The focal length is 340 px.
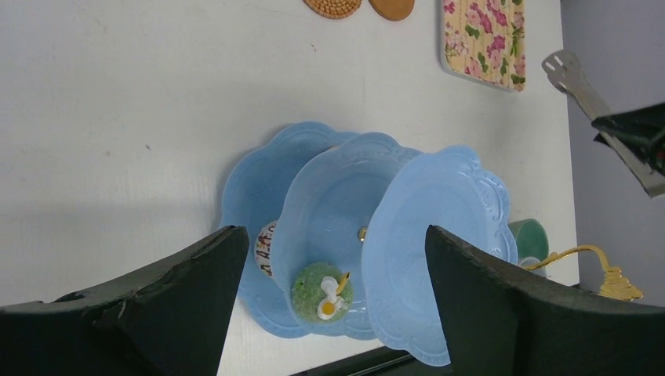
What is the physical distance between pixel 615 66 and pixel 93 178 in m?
0.91

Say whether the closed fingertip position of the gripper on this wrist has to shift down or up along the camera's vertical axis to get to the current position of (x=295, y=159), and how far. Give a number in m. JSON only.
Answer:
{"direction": "up", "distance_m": 0.056}

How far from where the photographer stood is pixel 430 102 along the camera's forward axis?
52.2 cm

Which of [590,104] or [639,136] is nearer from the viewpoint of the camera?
[639,136]

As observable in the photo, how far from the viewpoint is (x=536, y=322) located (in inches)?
2.66

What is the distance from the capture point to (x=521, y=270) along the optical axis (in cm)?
9.4

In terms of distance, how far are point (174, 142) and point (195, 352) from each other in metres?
0.30

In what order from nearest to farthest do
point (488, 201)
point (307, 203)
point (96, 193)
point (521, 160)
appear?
point (488, 201), point (307, 203), point (96, 193), point (521, 160)

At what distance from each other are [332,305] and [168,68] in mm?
287

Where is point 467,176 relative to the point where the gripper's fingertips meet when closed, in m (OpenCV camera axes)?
(0.098, -0.030, 0.101)

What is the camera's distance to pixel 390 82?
19.13 inches

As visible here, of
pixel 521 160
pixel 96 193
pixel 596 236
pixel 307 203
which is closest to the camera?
pixel 307 203

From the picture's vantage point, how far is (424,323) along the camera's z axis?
225 millimetres

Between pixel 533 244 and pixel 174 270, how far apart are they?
1.955 feet

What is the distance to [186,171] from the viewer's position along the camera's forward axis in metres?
0.35

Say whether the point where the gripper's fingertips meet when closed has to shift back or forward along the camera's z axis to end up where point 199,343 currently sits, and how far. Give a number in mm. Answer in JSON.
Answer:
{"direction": "back", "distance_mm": 48}

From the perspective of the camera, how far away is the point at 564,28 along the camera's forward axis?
0.76 meters

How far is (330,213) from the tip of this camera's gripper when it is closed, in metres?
0.16

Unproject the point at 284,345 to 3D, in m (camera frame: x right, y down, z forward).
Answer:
(-0.062, 0.180, 0.397)

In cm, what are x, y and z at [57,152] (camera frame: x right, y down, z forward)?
(-25.0, -3.5, 30.1)

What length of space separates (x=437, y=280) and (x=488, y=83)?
556 mm

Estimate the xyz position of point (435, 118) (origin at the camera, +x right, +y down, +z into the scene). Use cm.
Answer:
(15.3, -11.4, 52.7)

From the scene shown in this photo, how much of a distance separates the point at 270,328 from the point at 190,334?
0.995 ft

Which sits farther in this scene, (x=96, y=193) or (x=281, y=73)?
(x=281, y=73)

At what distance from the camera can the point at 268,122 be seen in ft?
1.30

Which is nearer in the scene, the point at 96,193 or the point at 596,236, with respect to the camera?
the point at 96,193

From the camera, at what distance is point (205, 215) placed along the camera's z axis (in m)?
0.36
